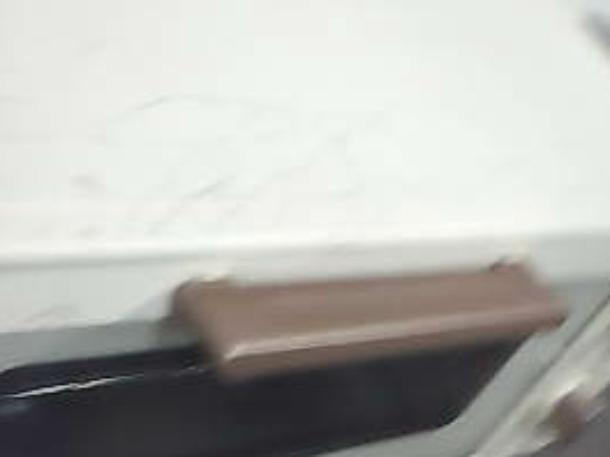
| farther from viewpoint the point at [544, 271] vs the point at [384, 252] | point at [544, 271] |
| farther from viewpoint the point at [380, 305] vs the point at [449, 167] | point at [449, 167] |
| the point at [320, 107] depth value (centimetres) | 33.7 |
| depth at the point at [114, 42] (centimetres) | 31.4 |
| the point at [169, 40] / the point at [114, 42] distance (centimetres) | 1.9 |
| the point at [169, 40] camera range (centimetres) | 32.7 |
